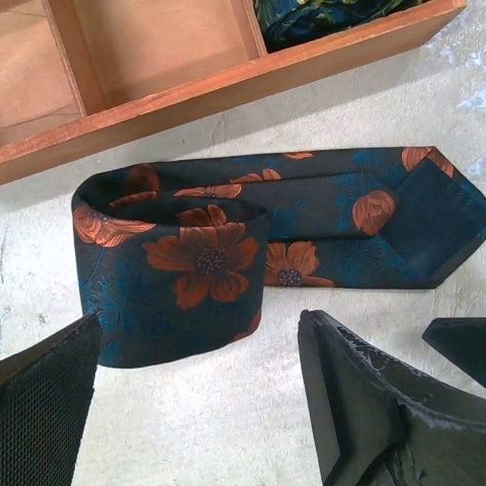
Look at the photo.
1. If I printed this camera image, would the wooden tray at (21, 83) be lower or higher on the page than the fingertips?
higher
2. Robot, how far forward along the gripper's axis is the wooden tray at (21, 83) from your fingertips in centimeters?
14.3 cm
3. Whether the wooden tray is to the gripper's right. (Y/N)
N
